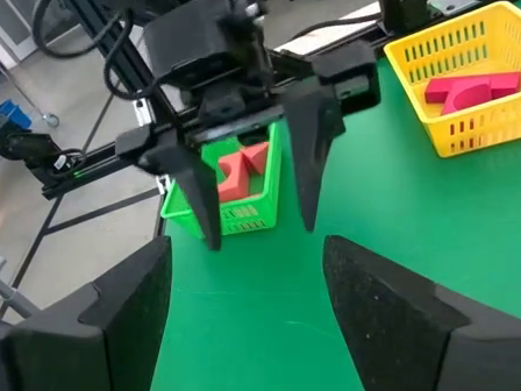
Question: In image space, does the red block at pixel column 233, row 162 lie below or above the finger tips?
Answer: In the picture, the red block at pixel column 233, row 162 is above the finger tips.

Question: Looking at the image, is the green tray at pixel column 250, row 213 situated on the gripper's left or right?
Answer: Pretty sure it's right.

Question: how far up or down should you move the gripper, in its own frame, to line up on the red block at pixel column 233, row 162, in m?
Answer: You'd move 0.069 m down.

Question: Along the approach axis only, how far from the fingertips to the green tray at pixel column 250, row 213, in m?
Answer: 0.225 m from the fingertips.

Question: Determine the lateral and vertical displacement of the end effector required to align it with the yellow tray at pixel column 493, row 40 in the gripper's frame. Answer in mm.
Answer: It's 274 mm right and 62 mm up.

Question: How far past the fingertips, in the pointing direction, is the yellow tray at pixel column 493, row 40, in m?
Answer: It's 0.306 m.

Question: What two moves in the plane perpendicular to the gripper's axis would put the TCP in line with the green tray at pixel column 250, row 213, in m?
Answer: Move 0.027 m right and 0.092 m down.

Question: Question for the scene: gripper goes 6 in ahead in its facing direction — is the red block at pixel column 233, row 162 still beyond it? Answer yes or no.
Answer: Yes

